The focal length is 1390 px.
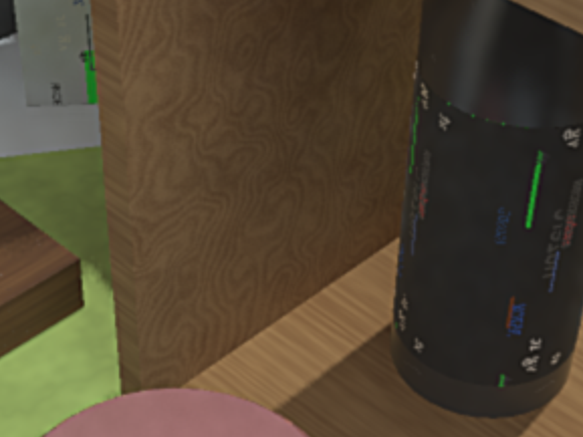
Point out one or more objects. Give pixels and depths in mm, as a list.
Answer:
- bottle [501, 198]: 389 mm

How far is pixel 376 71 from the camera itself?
45.0 cm

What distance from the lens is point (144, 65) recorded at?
36.7 cm

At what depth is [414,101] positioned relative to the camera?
402 millimetres

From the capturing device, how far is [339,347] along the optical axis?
18.48 inches

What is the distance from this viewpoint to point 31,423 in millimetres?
454

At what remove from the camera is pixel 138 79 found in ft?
1.207

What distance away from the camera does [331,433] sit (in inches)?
17.31
